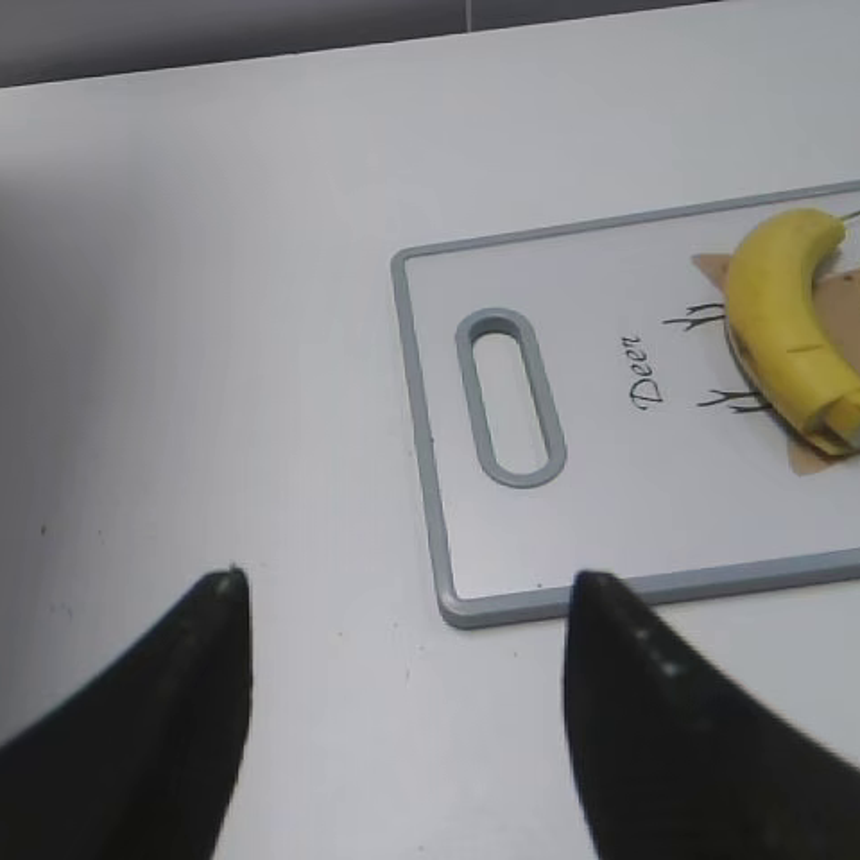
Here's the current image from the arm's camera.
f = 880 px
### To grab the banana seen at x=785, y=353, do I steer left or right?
right

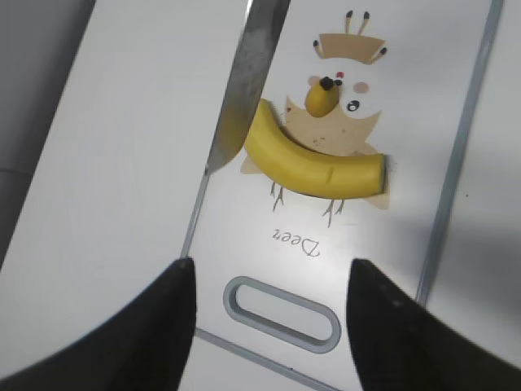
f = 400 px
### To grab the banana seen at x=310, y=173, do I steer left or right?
right

